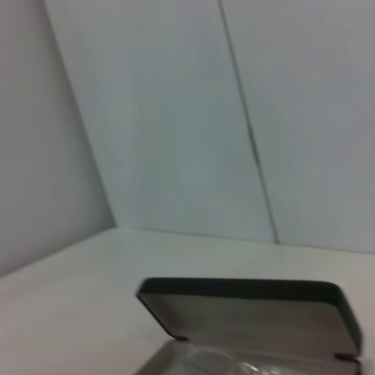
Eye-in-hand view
the spot at (207, 64) vs the raised lid @ (252, 313) nearer: The raised lid @ (252, 313).
the spot at (249, 32) vs the spot at (165, 355) nearer: The spot at (165, 355).
the spot at (300, 290) vs the spot at (0, 289) nearer: The spot at (300, 290).
depth at the spot at (262, 45): 509 mm.
depth at the spot at (344, 87): 458 mm.
